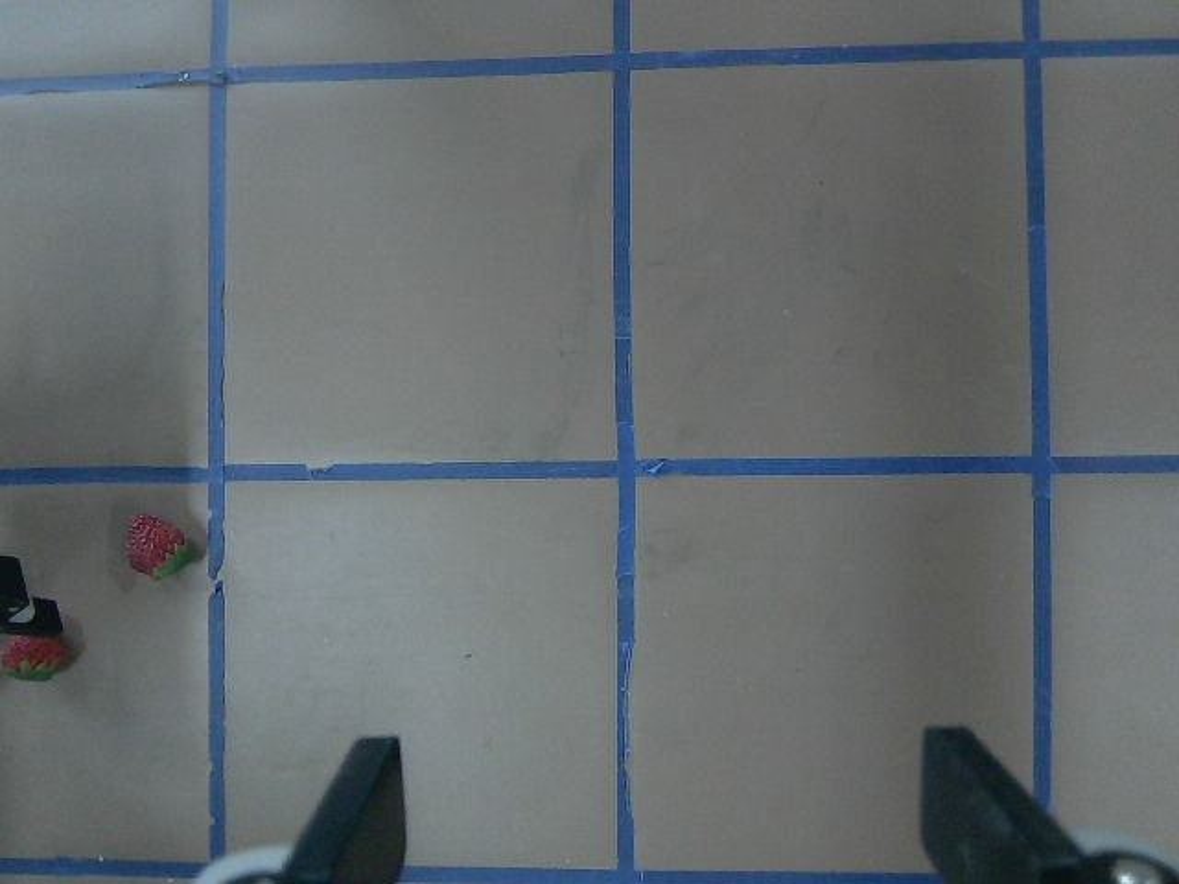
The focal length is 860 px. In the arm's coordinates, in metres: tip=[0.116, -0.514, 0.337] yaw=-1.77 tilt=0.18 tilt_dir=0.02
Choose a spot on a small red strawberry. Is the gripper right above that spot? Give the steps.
Small red strawberry: pixel (157, 547)
Where the gripper would land: (643, 583)
Gap right in the picture: about -0.275 m
Gap up in the picture: about 0.026 m
Picture right, in the arm's axes = (cos(yaw), sin(yaw)) = (cos(-1.77), sin(-1.77)) = (-0.198, -0.980)
Picture up, in the arm's axes = (-sin(yaw), cos(yaw)) = (0.980, -0.198)
Move = gap right * picture right + gap up * picture up = -0.275 * (-0.198, -0.980) + 0.026 * (0.980, -0.198) = (0.080, 0.264) m
Goal = tip + move = (0.116, -0.514) + (0.080, 0.264) = (0.196, -0.250) m
Length of the move = sqrt(0.080^2 + 0.264^2) = 0.276 m
Lined up (within 0.02 m)? 0.276 >= 0.02, so no
